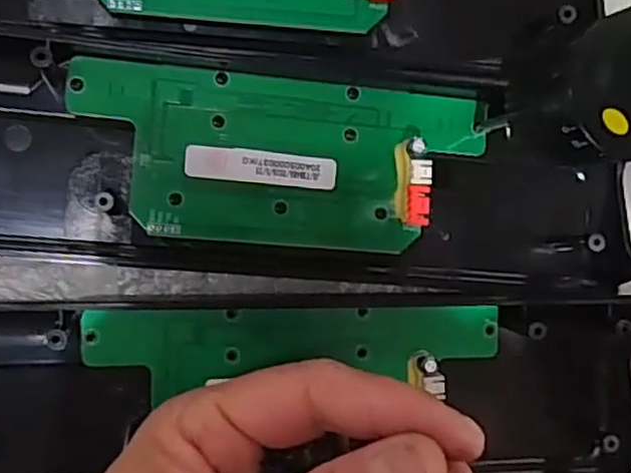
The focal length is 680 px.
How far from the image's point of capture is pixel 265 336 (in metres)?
0.224

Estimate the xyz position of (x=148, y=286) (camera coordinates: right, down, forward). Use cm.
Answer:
(-5.6, 1.7, 22.6)

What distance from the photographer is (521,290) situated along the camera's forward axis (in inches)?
9.81

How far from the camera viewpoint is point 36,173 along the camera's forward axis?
8.24 inches

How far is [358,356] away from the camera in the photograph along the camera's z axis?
23.1 centimetres

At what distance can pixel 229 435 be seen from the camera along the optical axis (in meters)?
0.162

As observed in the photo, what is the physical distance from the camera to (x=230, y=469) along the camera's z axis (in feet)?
0.528

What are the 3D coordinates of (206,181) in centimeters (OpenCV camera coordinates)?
(-3.5, -1.8, 21.5)

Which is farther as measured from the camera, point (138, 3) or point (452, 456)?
point (138, 3)

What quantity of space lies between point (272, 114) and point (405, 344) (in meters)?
0.089

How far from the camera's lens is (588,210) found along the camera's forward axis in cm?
25.1

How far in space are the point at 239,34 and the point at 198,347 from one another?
0.339 ft

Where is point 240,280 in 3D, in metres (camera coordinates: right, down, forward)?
(-0.026, 0.015, 0.231)

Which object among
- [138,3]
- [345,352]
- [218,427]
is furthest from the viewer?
[345,352]

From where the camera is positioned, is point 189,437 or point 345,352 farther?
point 345,352

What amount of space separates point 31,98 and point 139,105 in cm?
3.5

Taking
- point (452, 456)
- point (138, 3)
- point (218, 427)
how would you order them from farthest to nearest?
point (138, 3)
point (218, 427)
point (452, 456)

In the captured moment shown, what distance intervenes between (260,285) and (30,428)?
0.329 feet

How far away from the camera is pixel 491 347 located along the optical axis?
238 mm

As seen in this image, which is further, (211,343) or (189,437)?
(211,343)

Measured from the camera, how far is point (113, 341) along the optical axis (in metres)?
0.212

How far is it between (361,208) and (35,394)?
0.449ft
